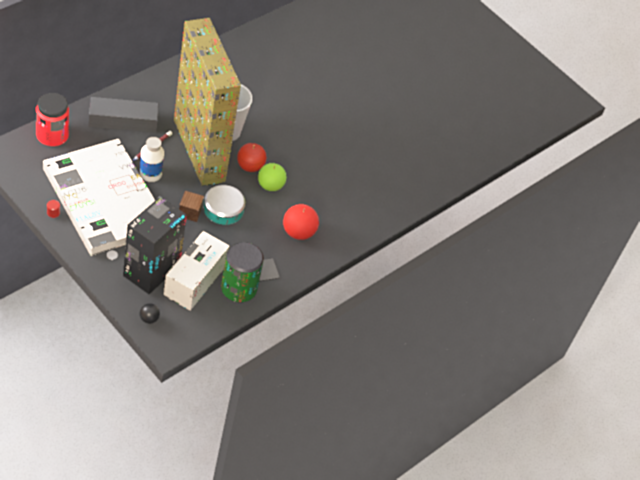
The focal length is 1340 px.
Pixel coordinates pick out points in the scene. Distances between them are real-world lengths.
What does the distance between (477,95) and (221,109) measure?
0.752 m

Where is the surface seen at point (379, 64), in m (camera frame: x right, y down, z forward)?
(0.141, -0.416, 3.174)

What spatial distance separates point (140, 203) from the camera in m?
2.768

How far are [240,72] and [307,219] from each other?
1.625 feet

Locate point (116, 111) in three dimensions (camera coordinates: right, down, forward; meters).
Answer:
(-0.440, -0.278, 2.891)

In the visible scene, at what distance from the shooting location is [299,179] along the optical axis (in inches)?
114.65

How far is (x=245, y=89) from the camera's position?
2902mm

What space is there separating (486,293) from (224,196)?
1.954 ft

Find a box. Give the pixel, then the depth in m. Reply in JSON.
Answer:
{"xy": [153, 244], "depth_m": 2.535}

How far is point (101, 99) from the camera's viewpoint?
2.905 metres

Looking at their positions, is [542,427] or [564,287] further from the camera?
[542,427]

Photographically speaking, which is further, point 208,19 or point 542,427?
point 542,427

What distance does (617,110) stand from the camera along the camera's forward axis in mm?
4453

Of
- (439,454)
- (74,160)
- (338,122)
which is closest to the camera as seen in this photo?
(74,160)

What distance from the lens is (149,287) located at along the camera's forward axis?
264.2 centimetres

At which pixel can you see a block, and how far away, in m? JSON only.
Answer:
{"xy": [123, 114], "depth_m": 2.889}

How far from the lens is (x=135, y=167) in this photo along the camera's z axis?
285.8cm

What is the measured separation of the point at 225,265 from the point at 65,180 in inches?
16.09

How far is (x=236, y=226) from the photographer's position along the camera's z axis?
2804 mm
